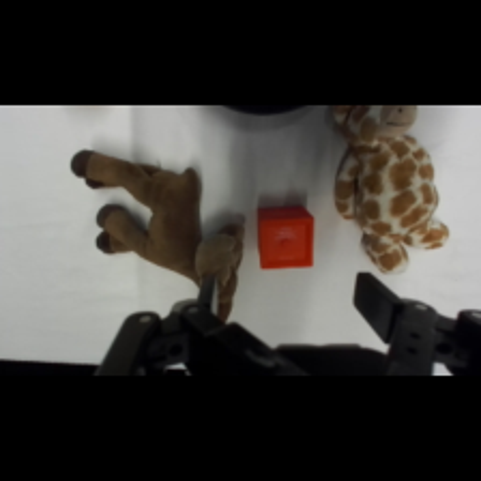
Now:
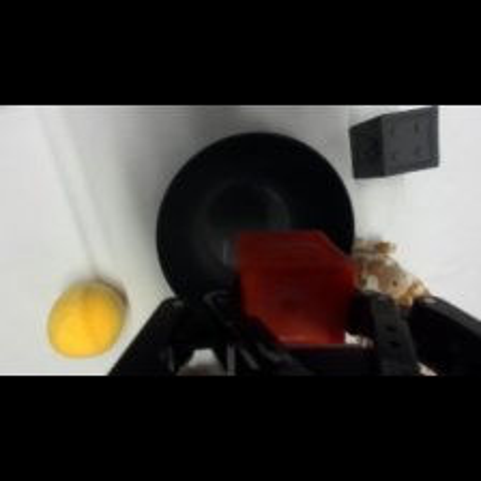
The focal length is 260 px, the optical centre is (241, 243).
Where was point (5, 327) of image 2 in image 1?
out of view
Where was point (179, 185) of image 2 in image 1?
out of view
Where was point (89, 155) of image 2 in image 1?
out of view
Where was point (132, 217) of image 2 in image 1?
out of view
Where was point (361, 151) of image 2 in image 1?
out of view
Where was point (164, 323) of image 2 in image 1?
on the gripper
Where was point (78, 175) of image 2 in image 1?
out of view
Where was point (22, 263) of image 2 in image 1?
out of view
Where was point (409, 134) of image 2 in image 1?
out of view
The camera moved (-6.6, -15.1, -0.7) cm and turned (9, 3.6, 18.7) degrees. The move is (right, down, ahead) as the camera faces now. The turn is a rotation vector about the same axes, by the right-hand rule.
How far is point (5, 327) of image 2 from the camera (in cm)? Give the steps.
Match in image 1: out of view, so can't triangulate
Estimated depth ≈ 27.5 cm
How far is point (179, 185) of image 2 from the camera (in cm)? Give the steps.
Match in image 1: out of view, so can't triangulate
Estimated depth ≈ 23.2 cm
